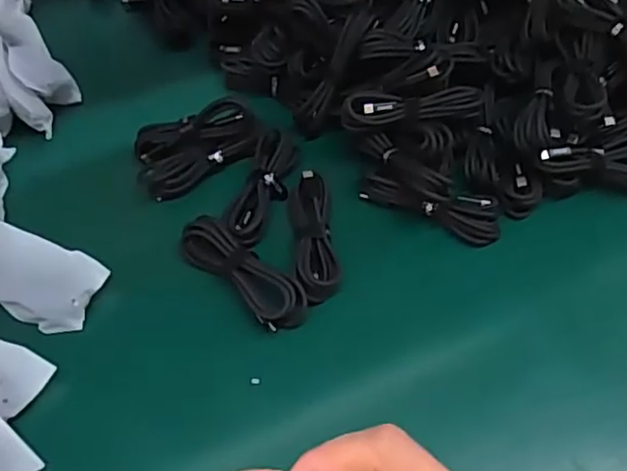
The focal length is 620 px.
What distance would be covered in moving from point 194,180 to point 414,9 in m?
0.237

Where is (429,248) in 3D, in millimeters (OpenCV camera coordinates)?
(88, 10, 471)

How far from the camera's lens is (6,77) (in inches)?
21.25

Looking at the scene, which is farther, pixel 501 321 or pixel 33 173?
pixel 33 173

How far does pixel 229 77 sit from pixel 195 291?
239mm

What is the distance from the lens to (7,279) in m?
0.439

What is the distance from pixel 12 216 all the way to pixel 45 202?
0.088ft

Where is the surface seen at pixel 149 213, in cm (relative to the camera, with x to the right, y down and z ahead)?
(-13.2, -1.7, 49.8)

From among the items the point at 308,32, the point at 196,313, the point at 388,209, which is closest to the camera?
the point at 196,313

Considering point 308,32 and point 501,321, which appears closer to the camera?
point 501,321

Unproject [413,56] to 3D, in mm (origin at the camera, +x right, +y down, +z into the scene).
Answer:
(82, -147, 509)

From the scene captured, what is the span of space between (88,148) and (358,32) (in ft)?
0.862

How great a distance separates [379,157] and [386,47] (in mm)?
94

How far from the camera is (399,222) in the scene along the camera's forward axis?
0.486 meters

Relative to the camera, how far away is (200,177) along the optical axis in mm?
509

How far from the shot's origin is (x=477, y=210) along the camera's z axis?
477 millimetres

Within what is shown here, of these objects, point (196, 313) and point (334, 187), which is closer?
point (196, 313)

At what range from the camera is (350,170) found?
513 millimetres

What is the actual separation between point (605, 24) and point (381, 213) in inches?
9.16

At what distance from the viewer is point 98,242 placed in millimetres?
475

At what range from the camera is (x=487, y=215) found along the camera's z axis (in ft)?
1.567

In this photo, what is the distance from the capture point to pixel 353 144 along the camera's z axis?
523 millimetres

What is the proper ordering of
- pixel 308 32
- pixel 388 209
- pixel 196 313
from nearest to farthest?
1. pixel 196 313
2. pixel 388 209
3. pixel 308 32
